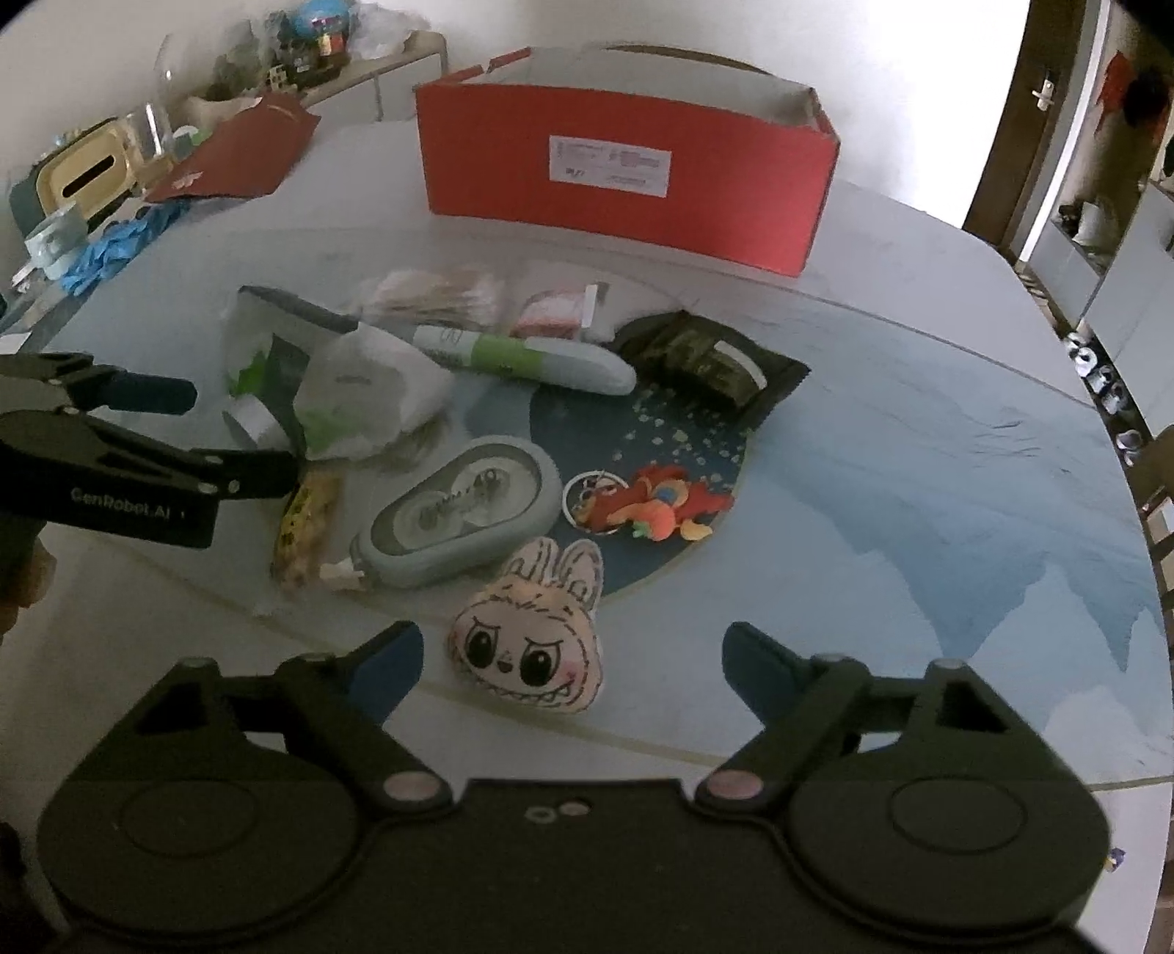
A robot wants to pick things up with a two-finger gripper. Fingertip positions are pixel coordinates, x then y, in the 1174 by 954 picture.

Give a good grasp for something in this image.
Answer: [[421, 644], [635, 616]]

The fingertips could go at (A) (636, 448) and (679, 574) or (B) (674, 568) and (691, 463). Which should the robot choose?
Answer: B

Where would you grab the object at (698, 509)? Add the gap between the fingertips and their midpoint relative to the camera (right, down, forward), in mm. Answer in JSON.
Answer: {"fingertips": [[638, 572], [671, 450]], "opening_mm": 62, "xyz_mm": [32, 2, 216]}

